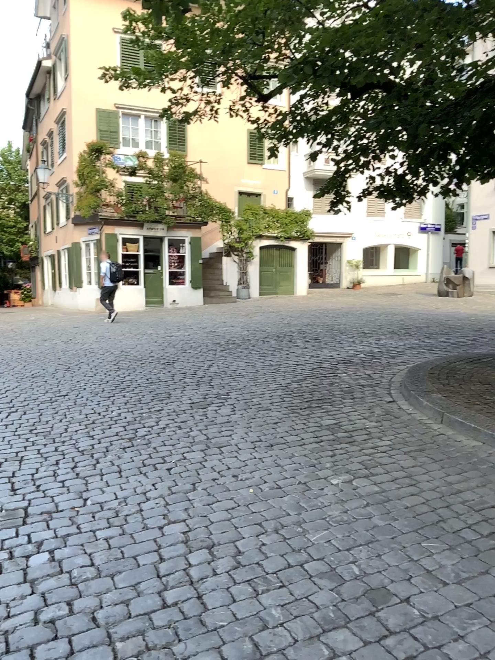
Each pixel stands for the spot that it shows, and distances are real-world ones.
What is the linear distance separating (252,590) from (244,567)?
189mm

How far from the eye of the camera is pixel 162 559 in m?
2.72

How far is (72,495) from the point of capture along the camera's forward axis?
3521 mm

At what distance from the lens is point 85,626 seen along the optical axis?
2242mm

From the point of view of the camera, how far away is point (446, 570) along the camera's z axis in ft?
8.52

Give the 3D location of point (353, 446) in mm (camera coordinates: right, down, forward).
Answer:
(821, 925, 4309)

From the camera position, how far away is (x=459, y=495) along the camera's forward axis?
339 cm

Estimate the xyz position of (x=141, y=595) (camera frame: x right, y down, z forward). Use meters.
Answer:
(-0.47, 1.19, 2.44)

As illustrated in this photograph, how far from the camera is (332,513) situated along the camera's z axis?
3.18 m

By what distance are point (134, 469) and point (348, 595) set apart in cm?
199

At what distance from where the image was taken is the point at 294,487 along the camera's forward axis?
3.56 m

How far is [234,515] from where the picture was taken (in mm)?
3168

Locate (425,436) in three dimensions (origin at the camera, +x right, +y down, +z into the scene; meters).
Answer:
(1.45, 0.88, 4.49)

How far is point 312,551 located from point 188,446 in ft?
6.10

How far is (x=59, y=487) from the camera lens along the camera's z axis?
3.65 meters
